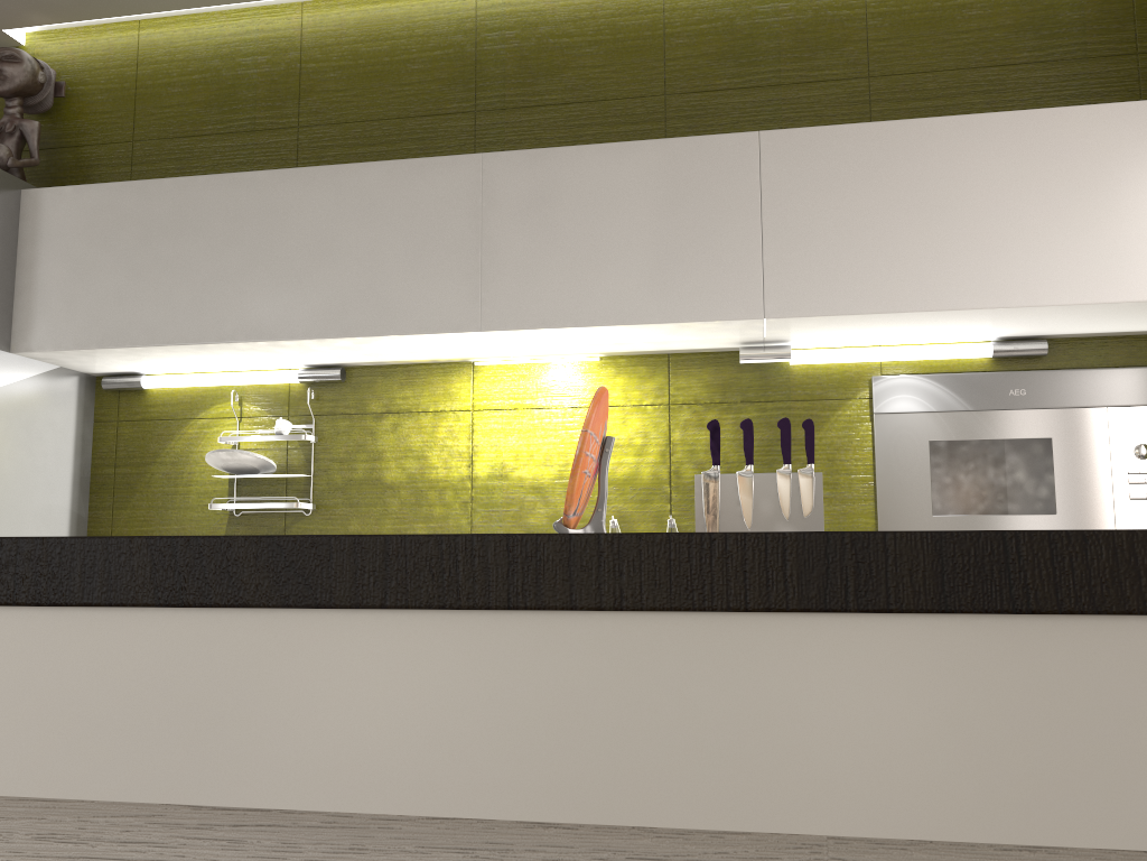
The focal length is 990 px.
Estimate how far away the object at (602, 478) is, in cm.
120.1
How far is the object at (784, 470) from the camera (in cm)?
230.7
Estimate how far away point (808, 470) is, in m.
2.29
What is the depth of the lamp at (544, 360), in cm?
260.4
